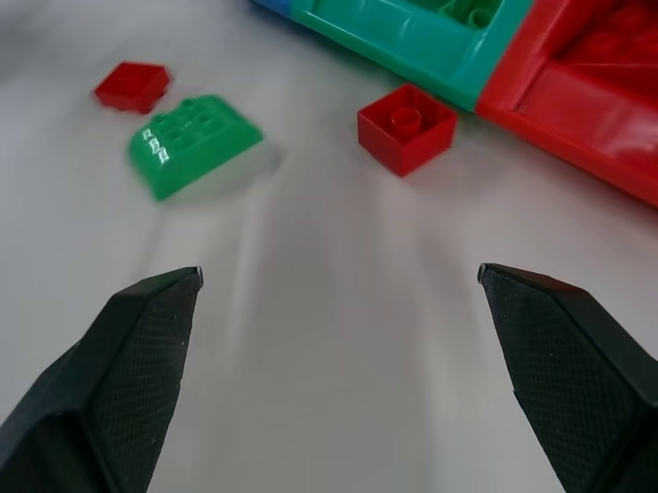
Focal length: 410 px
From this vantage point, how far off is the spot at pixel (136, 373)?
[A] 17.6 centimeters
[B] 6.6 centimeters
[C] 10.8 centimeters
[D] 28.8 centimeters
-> [B] 6.6 centimeters
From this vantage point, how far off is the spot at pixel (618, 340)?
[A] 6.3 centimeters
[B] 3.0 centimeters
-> [A] 6.3 centimeters
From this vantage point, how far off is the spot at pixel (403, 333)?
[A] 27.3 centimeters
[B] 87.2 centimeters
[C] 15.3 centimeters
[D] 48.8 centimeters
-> [C] 15.3 centimeters
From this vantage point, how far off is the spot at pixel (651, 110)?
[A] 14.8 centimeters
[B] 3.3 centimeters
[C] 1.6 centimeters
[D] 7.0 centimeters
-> [A] 14.8 centimeters
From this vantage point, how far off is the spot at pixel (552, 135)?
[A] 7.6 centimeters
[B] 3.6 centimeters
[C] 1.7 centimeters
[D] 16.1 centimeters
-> [D] 16.1 centimeters
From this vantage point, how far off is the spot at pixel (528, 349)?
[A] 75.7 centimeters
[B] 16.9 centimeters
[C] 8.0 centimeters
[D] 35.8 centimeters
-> [C] 8.0 centimeters
